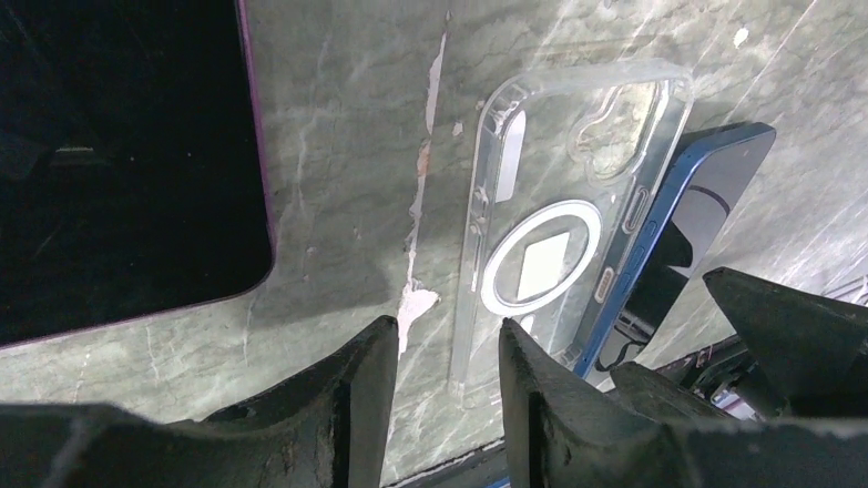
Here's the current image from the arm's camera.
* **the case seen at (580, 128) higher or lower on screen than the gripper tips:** higher
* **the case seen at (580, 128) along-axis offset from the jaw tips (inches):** 2.0
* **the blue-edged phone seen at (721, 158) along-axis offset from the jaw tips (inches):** 2.9
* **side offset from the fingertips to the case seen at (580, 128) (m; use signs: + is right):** +0.042
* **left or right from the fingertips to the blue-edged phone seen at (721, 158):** right
